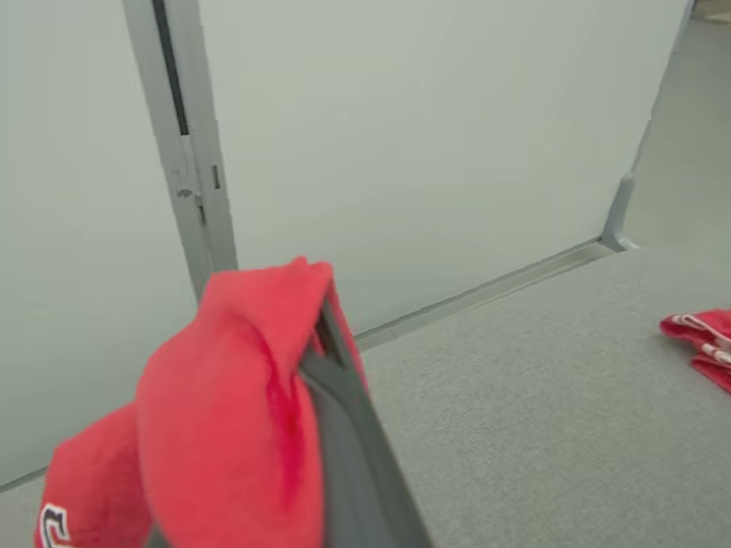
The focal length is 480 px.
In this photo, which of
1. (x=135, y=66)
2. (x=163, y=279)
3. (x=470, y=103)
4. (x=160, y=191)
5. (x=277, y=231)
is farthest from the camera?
(x=470, y=103)

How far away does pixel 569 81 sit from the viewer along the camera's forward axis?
3.014 feet

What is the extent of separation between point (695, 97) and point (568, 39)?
233.1cm

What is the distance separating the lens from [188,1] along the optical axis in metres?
0.51

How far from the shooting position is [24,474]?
689 millimetres

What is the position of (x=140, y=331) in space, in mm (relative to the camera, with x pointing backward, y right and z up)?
(-689, -343, -88)

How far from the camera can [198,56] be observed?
1.789 feet

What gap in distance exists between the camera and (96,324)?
63.9 centimetres

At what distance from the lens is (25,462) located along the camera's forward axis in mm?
682

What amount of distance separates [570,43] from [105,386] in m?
0.95

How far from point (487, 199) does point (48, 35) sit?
0.78 metres

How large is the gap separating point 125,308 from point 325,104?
41.1 centimetres

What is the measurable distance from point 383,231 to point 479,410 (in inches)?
17.52

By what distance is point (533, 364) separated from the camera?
536 millimetres

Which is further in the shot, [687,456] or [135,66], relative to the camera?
[135,66]

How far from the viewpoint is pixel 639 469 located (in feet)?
1.44

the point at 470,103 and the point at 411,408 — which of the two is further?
the point at 470,103

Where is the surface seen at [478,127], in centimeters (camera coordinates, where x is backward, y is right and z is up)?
(-85.8, 18.8, 24.9)

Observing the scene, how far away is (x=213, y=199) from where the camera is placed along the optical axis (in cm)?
65.1

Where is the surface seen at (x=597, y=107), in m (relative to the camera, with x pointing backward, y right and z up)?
(-1.004, 0.439, 0.320)

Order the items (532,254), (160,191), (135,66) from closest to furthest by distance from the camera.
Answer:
1. (135,66)
2. (160,191)
3. (532,254)

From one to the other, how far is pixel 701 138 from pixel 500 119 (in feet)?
6.22

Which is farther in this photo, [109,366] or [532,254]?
[532,254]
